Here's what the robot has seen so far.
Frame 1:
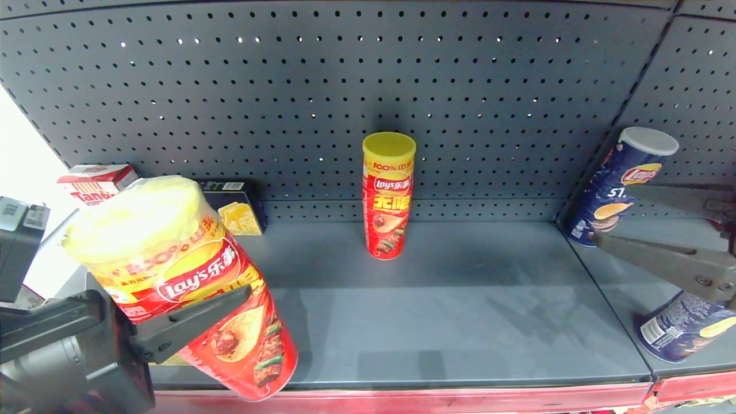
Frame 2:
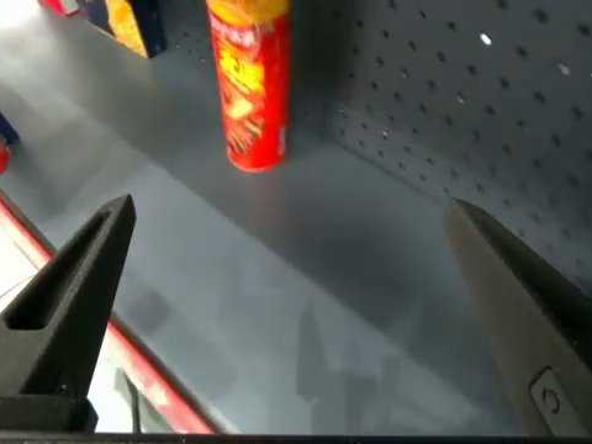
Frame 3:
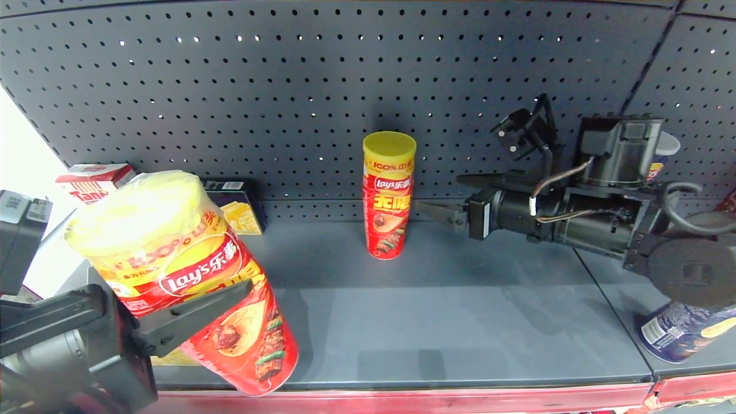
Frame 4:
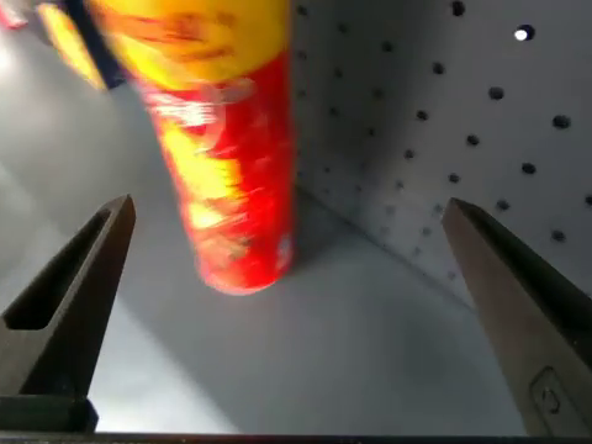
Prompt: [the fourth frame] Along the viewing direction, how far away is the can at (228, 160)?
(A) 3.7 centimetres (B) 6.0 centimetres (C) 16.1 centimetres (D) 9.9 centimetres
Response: C

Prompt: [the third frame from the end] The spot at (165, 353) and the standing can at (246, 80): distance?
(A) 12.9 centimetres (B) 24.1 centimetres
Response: B

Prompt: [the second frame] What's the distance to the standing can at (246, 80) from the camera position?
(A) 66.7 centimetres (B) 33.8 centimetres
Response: B

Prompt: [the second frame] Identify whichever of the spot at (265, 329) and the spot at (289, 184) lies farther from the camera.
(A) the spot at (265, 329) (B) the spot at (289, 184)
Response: B

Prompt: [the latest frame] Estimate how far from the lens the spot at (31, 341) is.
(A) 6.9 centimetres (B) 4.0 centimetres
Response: A

